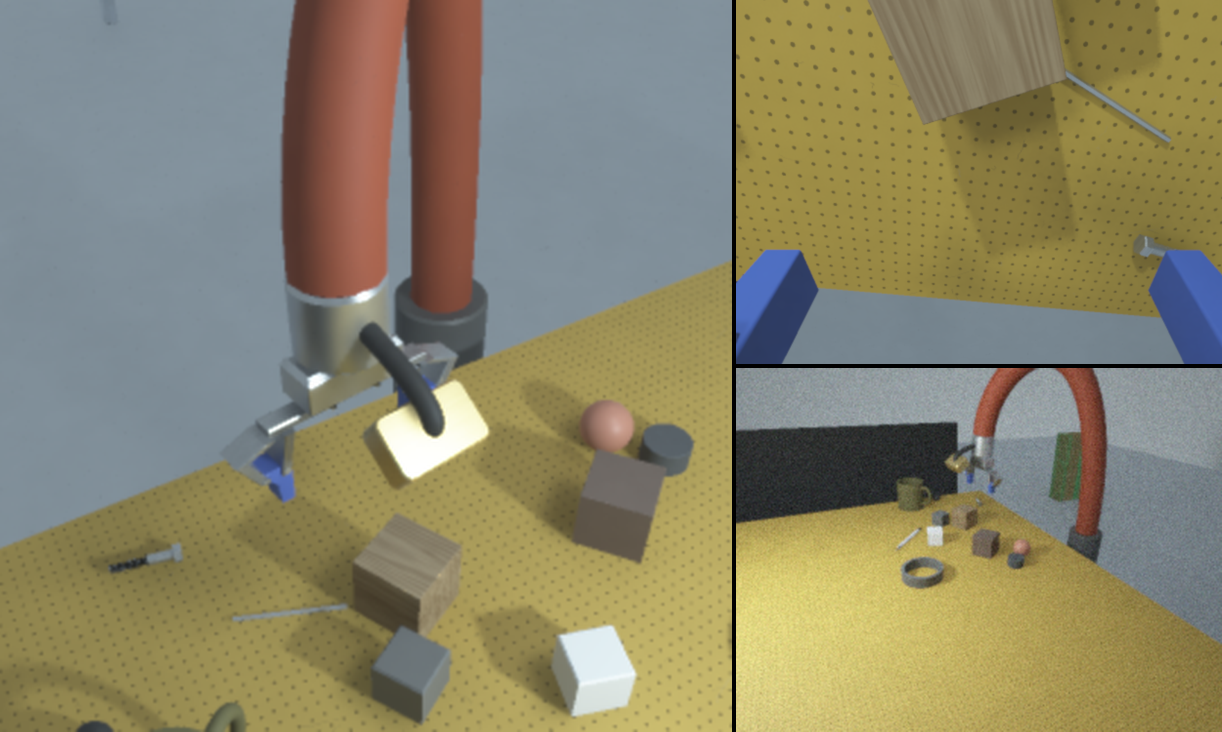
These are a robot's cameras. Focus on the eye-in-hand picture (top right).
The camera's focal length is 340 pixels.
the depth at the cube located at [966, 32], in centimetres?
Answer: approximately 10.9 cm
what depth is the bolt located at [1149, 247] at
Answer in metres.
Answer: approximately 0.206 m
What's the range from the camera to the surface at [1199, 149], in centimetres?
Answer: approximately 18.5 cm
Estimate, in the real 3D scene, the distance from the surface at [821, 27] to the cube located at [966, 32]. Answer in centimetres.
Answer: approximately 8.7 cm
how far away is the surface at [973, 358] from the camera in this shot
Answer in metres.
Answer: approximately 1.451 m
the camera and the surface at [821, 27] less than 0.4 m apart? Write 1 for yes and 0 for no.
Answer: 1
